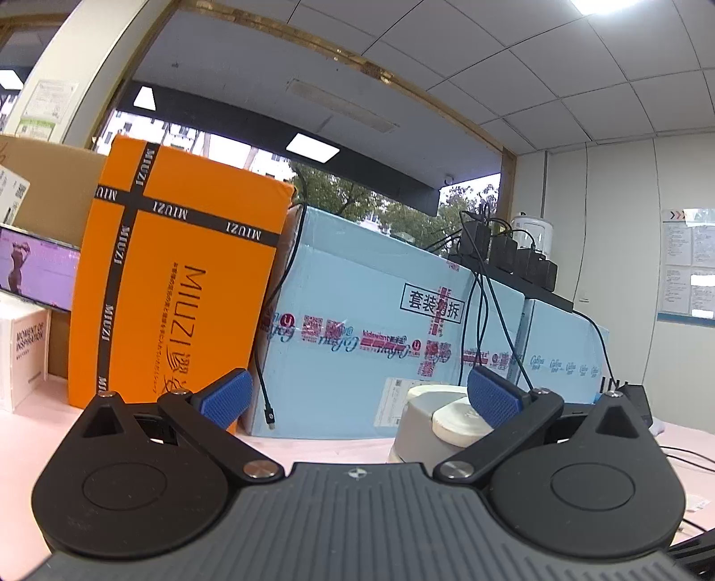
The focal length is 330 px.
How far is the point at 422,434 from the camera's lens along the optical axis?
0.124 metres

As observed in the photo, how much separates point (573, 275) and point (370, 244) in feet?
8.062

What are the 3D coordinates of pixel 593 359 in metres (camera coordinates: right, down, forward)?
(0.687, 0.194, 0.792)

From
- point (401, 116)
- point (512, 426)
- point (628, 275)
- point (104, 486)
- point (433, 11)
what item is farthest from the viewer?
point (401, 116)

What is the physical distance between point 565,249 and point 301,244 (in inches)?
103.97

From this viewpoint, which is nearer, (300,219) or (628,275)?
(300,219)

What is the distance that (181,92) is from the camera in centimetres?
286.9

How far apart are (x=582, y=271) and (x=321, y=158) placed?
3040 mm

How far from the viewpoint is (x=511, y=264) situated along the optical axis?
61.8 centimetres

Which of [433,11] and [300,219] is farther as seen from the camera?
[433,11]

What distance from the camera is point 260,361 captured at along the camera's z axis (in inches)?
14.39

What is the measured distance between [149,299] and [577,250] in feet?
9.085

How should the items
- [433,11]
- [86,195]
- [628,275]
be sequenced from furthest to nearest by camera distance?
[628,275]
[433,11]
[86,195]

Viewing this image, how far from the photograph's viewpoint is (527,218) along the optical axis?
2184mm

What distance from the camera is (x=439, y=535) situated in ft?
0.141

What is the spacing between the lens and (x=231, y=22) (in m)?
1.785

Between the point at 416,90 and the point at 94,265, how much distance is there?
2.792 m

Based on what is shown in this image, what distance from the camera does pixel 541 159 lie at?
2.634 meters

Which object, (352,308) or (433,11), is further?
(433,11)

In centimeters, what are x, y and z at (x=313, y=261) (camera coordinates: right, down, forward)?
(-5.2, -3.7, 38.9)

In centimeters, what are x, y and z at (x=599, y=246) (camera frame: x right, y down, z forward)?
(183.9, -35.4, 205.2)

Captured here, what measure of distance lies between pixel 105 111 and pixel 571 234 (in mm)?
3505

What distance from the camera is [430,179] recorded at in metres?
4.142
